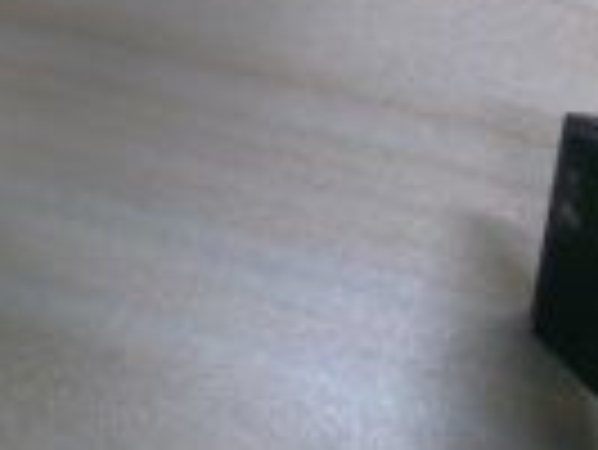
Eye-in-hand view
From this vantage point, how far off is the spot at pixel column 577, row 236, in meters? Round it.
Roughly 0.10 meters.
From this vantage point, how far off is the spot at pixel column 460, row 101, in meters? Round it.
Roughly 0.13 meters.
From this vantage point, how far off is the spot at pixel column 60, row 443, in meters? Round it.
Roughly 0.10 meters.
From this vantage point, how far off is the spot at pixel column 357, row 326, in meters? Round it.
Roughly 0.11 meters.
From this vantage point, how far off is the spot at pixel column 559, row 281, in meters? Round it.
Roughly 0.10 meters.
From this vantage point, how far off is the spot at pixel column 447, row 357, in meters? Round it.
Roughly 0.11 meters.
